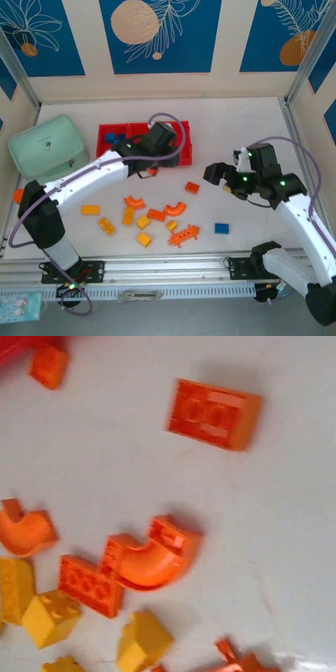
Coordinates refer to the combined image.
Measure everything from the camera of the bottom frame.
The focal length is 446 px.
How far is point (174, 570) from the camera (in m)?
0.294
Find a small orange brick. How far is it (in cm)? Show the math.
Location: (50, 364)
Opposite edges: (42, 384), (54, 346)
Span in pixels = √((54 − 42)² + (384 − 346)²) = 40 px
Actual span ≈ 3.2 cm
Depth = focal length × actual span ÷ span in pixels = 446 × 3.2 ÷ 40 = 35.7 cm
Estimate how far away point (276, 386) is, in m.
0.244
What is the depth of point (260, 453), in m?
0.255
